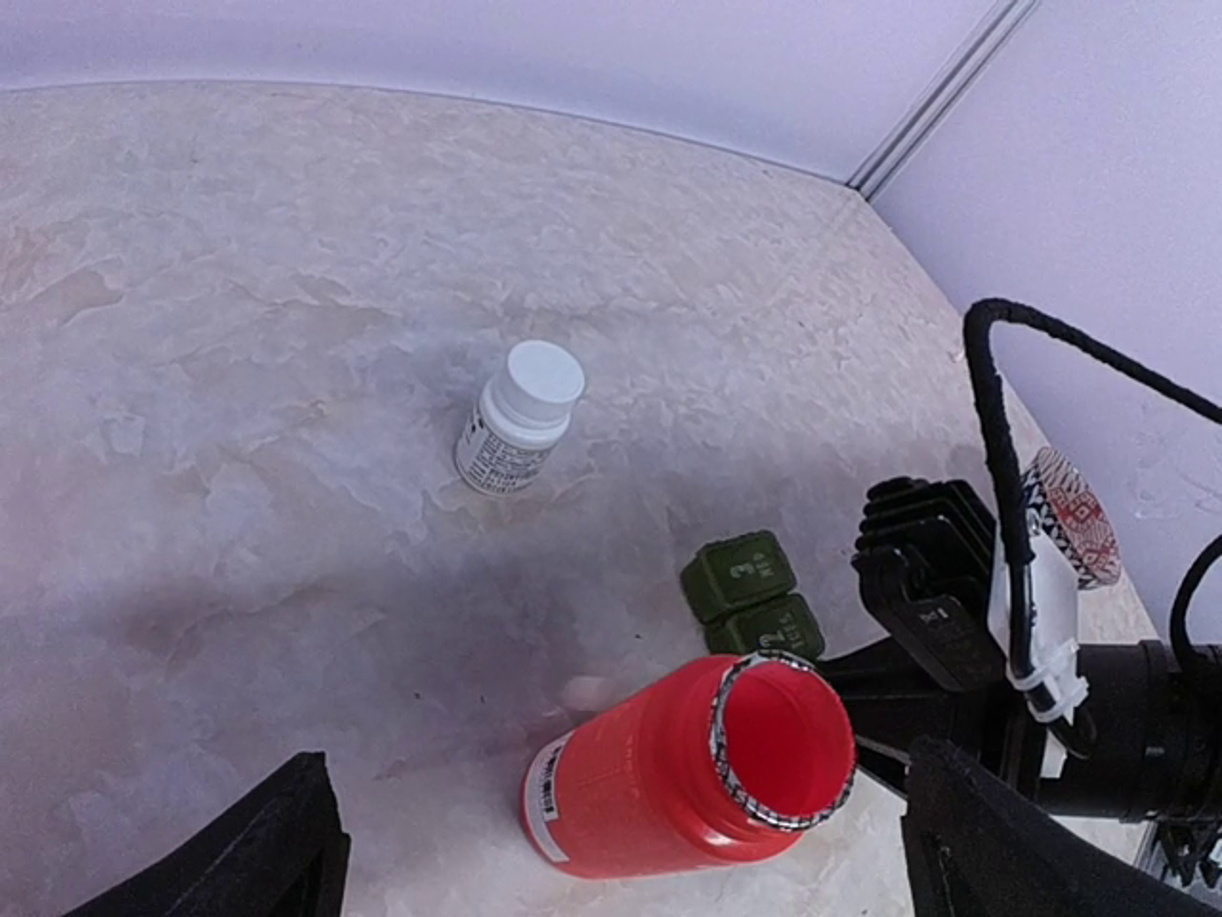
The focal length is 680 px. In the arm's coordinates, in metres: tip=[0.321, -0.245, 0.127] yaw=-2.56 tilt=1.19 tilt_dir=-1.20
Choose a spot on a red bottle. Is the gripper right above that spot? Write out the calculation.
Red bottle: at (718, 763)
Where the gripper would land: (438, 851)
Offset right in the image: about 0.032 m
Offset up in the image: about 0.012 m
Image right, in the arm's axes = (cos(yaw), sin(yaw)) = (cos(-2.56), sin(-2.56)) = (-0.836, -0.549)
Image up, in the arm's axes = (-sin(yaw), cos(yaw)) = (0.549, -0.836)
Move = offset right * image right + offset up * image up = 0.032 * (-0.836, -0.549) + 0.012 * (0.549, -0.836) = (-0.020, -0.028) m
Goal = tip + move = (0.321, -0.245) + (-0.020, -0.028) = (0.301, -0.273) m
Length of the move = sqrt((-0.020)^2 + (-0.028)^2) = 0.034 m
Lined up (within 0.02 m)? 0.034 >= 0.02, so no
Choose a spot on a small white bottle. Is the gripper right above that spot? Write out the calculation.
Small white bottle: at (524, 409)
Where the gripper would land: (438, 851)
Offset right in the image: about 0.000 m
Offset up in the image: about 0.135 m
Image right, in the arm's axes = (cos(yaw), sin(yaw)) = (cos(-2.56), sin(-2.56)) = (-0.836, -0.549)
Image up, in the arm's axes = (-sin(yaw), cos(yaw)) = (0.549, -0.836)
Move = offset right * image right + offset up * image up = 0.000 * (-0.836, -0.549) + 0.135 * (0.549, -0.836) = (0.074, -0.113) m
Goal = tip + move = (0.321, -0.245) + (0.074, -0.113) = (0.395, -0.358) m
Length of the move = sqrt(0.074^2 + (-0.113)^2) = 0.135 m
Lined up (within 0.02 m)? 0.135 >= 0.02, so no
